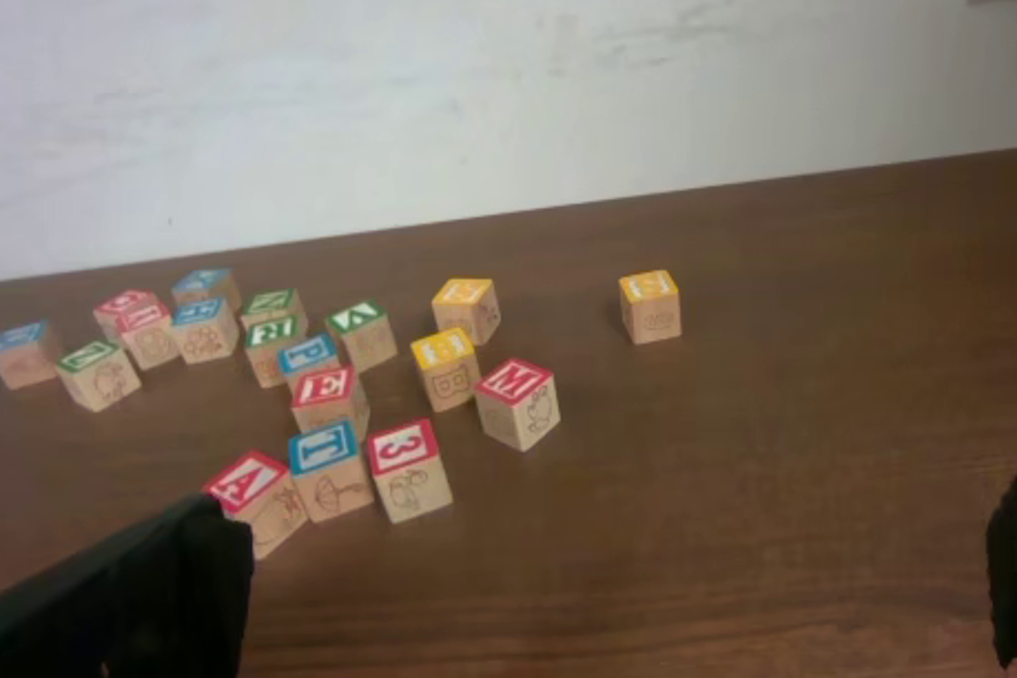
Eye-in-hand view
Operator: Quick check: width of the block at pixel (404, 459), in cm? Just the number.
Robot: 2.9
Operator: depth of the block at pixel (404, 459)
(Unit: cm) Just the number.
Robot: 32.6
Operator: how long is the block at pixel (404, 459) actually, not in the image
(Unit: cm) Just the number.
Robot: 4.1
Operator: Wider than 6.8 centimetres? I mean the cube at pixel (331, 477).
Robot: nope
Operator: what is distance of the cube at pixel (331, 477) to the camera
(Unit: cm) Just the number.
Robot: 32.9
